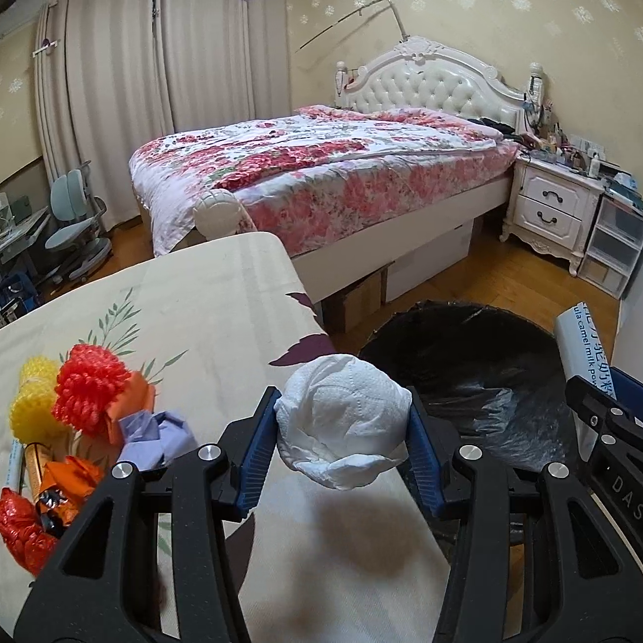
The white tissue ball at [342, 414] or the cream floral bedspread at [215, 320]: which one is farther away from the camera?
cream floral bedspread
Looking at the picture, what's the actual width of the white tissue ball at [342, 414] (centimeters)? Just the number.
4.3
